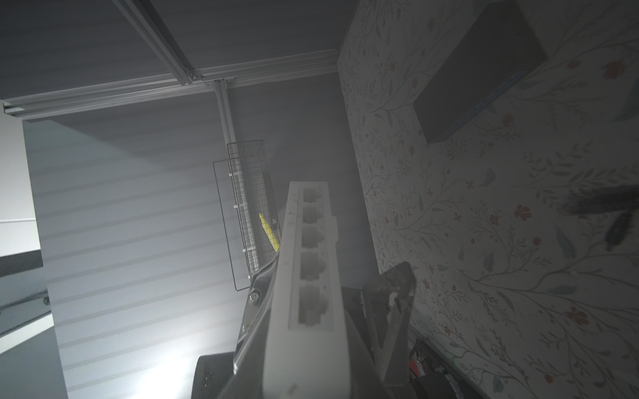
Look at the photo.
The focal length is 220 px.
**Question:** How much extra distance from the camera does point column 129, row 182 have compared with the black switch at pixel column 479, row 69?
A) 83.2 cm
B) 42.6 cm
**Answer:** B)

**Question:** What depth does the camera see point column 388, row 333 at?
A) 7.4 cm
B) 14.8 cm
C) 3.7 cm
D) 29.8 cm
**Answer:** B)

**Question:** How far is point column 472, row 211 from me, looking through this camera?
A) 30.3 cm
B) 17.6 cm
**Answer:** A)

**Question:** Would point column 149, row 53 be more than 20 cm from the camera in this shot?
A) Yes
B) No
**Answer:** A)

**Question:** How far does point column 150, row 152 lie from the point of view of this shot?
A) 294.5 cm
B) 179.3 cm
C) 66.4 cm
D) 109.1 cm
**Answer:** C)

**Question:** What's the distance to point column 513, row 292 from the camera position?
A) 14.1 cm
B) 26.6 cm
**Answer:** B)

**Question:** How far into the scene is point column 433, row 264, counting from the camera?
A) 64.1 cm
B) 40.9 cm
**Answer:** B)

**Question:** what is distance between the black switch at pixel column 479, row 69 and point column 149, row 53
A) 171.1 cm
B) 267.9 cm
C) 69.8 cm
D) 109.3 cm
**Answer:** C)

